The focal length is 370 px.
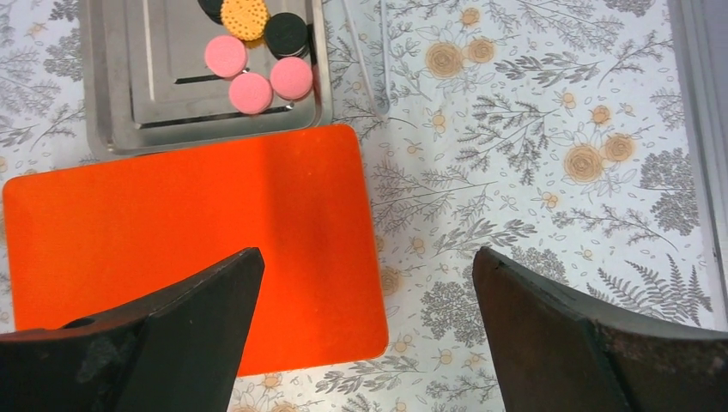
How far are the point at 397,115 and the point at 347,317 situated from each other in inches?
8.34

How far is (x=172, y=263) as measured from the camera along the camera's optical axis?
317 millimetres

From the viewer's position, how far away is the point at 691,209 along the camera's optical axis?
380mm

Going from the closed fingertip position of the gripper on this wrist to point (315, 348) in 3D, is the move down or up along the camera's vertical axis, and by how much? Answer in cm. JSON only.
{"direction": "down", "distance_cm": 9.6}

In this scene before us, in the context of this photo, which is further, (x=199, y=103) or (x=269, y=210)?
(x=199, y=103)

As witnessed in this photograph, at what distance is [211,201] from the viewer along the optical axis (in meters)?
0.32

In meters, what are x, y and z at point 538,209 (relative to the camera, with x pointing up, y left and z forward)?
(0.000, -0.177, 0.383)

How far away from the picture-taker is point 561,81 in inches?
15.36

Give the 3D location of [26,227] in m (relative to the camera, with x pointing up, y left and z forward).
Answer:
(-0.015, 0.300, 0.322)

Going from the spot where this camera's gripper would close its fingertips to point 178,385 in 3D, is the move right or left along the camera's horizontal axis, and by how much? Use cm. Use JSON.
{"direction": "left", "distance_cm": 4.4}

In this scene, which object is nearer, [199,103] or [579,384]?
[579,384]

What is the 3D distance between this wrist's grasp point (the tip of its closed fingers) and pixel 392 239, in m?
0.24

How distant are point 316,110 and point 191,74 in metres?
0.14

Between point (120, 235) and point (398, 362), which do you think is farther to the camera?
point (398, 362)

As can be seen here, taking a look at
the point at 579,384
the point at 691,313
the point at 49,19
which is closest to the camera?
the point at 579,384

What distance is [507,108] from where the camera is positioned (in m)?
0.39

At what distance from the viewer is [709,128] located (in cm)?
38.5

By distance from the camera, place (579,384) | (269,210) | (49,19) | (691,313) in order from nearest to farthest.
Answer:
(579,384) < (269,210) < (691,313) < (49,19)

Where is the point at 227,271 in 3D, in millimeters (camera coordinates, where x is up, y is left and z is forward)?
(-19, 44, 116)

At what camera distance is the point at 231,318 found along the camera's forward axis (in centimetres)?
11.8

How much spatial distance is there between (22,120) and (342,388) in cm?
44.6

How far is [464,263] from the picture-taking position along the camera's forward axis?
0.38 m

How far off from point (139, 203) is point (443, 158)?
0.29 meters

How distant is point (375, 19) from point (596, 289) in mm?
366

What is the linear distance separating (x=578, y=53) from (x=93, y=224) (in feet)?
1.65

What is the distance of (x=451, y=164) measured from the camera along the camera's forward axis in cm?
38.7

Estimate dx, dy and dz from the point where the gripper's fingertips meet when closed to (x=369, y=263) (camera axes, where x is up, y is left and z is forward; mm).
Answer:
(-27, -3, 162)
